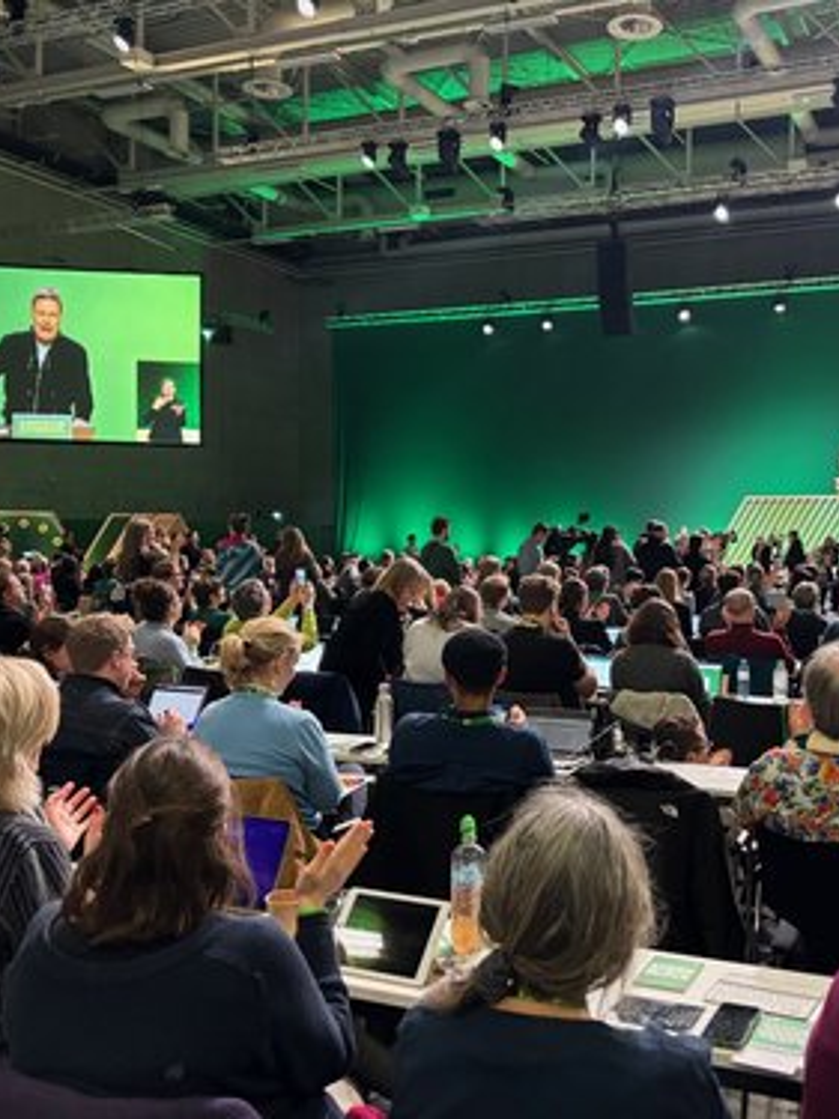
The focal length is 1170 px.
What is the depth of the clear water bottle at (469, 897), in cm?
248.0
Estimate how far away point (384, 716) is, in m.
5.125
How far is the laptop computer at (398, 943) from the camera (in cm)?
243.4
